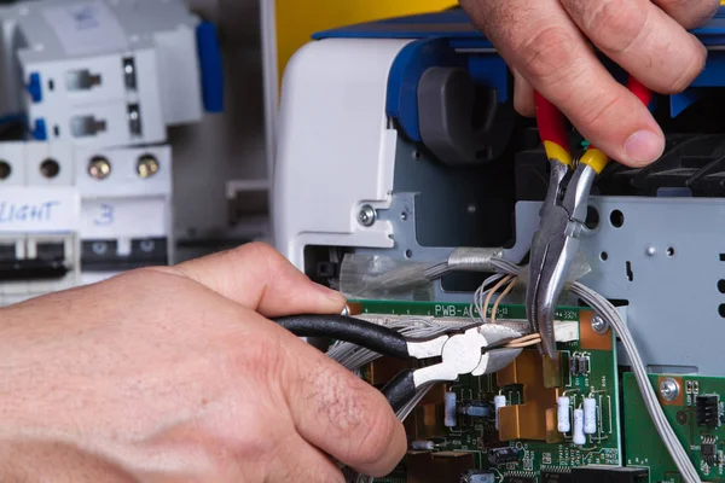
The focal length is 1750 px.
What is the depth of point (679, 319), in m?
0.595
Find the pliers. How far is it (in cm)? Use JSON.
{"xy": [562, 215], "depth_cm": 59.3}
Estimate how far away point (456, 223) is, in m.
0.704
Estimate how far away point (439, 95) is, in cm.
66.0
